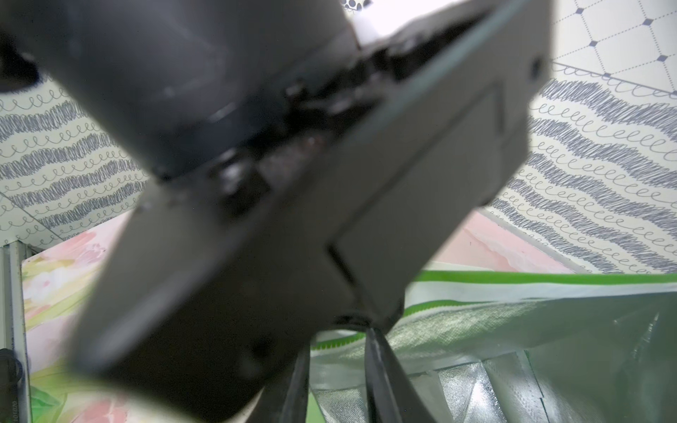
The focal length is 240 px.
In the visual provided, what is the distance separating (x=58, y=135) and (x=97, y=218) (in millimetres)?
170

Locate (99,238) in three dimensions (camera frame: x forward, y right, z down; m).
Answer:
(0.442, -0.441, 0.055)

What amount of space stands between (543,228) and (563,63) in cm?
27.6

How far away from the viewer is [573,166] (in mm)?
391

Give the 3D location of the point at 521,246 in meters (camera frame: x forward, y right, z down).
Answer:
(0.456, 0.359, 0.072)

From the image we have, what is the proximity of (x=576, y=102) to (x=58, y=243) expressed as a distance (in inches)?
37.37

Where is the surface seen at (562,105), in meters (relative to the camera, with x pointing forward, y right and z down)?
(0.368, 0.354, -0.146)

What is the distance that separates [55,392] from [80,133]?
0.371 metres

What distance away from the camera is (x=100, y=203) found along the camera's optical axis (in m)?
0.488

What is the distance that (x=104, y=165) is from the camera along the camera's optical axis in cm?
46.0

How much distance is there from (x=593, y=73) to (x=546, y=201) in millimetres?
203

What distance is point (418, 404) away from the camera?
5.7 cm

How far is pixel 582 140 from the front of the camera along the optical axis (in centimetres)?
36.8

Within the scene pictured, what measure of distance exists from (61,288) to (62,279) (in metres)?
0.018

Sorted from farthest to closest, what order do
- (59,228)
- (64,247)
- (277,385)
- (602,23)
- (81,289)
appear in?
(59,228)
(64,247)
(81,289)
(602,23)
(277,385)

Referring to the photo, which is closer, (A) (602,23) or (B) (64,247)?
(A) (602,23)

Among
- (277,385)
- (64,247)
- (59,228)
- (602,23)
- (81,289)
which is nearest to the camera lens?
(277,385)

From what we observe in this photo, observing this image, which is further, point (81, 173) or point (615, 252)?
point (81, 173)

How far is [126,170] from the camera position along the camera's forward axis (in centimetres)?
49.0

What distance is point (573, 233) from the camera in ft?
1.427

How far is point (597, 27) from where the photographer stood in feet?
1.019

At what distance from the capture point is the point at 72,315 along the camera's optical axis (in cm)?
35.5
